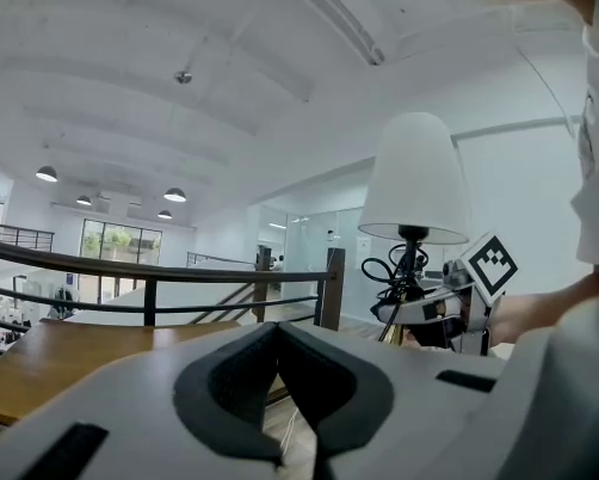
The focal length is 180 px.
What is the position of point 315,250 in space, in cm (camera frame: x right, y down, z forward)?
(39.4, 24.7, 438.3)

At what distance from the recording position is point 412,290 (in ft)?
0.76

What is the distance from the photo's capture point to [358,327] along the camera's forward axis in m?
2.98

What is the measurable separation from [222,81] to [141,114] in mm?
1903

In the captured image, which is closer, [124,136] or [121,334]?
[121,334]

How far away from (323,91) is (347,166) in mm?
1308

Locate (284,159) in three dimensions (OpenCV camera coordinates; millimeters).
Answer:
(-203, -1203, 2532)

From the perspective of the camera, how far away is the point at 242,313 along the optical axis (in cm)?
258.1

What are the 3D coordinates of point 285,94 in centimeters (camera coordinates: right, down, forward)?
(-15.2, -226.0, 233.8)

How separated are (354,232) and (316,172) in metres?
2.01

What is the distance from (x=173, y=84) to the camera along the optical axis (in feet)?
6.05

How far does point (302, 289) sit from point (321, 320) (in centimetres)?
271.3

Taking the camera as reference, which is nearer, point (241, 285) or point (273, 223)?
point (241, 285)

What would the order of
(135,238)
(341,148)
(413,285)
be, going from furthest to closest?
(135,238) > (341,148) > (413,285)

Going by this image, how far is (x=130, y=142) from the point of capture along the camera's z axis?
110.64 inches

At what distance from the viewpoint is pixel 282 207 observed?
453.9cm

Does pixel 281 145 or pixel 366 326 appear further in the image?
pixel 366 326

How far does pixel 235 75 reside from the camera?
6.254 ft

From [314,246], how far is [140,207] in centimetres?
569.1

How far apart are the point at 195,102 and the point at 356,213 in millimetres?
3739

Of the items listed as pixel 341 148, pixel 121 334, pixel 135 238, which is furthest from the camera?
pixel 135 238

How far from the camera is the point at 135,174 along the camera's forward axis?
401.0 cm

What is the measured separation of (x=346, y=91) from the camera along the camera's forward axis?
184.0 centimetres
